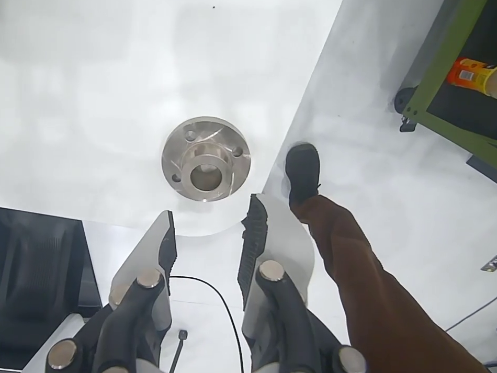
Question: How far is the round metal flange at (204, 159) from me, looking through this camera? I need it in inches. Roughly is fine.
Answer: 6

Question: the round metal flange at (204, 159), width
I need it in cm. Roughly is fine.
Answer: 6

